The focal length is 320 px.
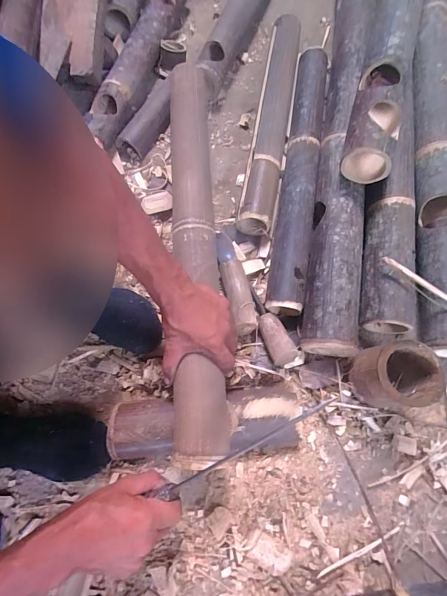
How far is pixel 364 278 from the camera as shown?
1.716 ft

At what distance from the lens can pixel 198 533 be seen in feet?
1.50

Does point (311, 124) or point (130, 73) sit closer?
point (311, 124)

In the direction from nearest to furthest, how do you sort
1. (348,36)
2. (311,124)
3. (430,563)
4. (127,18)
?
(430,563), (311,124), (348,36), (127,18)

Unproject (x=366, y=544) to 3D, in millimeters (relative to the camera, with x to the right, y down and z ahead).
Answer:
(202, 348, 449)

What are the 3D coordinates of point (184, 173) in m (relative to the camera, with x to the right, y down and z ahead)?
(-0.069, -0.221, 0.566)

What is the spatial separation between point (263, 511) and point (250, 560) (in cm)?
6.2

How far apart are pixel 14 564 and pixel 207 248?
427 millimetres

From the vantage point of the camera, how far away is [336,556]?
444mm

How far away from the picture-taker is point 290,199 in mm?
575

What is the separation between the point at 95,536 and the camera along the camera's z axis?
0.32 m

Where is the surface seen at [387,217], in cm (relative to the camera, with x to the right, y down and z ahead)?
(26.8, -13.2, 52.1)

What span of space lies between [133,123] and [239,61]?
0.993 ft

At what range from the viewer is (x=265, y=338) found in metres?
0.51

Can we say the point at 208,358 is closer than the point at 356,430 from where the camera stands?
Yes

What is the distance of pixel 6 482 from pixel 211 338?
15.84 inches

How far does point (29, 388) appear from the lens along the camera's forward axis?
53.0cm

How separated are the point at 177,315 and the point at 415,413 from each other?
40.2cm

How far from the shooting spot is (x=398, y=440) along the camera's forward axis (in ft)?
1.59

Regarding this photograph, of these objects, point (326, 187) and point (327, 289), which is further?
point (326, 187)

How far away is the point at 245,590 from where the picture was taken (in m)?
0.44

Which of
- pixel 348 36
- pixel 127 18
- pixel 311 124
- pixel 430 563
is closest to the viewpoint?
pixel 430 563

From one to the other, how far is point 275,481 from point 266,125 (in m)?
0.59
